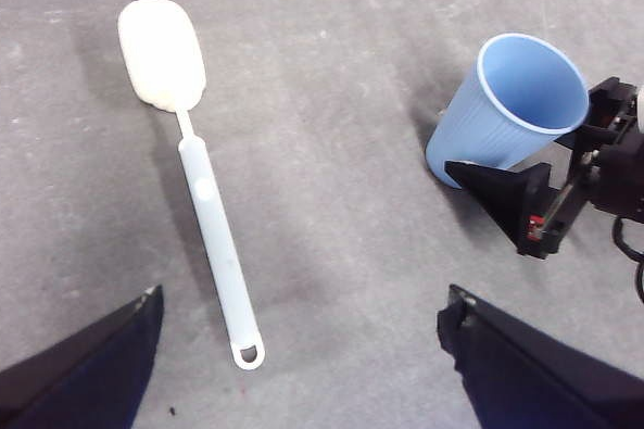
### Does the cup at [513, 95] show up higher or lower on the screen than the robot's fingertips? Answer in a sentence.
In the picture, the cup at [513, 95] appears higher than the robot's fingertips.

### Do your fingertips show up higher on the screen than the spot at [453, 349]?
Yes.

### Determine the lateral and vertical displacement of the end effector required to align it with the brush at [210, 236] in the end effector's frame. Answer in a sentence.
Move 6.4cm to the left and 6.4cm down.

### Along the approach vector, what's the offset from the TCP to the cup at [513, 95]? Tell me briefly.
About 27.7cm, forward only.

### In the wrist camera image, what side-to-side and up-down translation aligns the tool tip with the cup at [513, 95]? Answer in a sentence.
You'd go 16.2cm to the right and 1.6cm up.

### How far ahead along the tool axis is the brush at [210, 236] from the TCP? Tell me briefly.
18.7cm.

